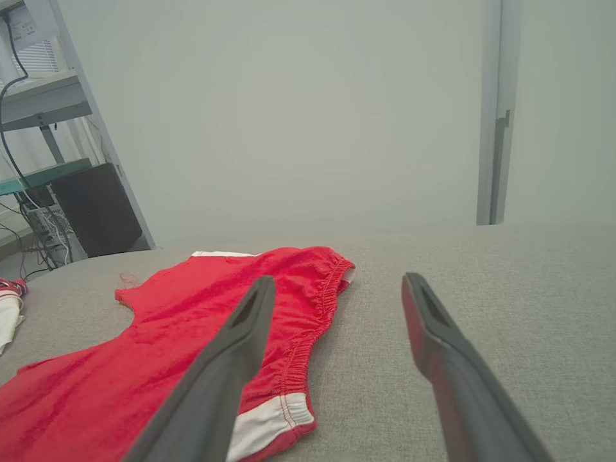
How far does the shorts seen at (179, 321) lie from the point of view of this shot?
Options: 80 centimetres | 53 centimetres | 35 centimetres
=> 35 centimetres
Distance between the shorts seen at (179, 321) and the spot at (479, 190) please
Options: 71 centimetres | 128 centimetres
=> 71 centimetres
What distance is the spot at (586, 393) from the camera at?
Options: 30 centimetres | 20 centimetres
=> 20 centimetres
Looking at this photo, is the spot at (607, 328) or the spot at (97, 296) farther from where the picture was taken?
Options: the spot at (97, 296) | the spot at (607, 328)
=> the spot at (97, 296)
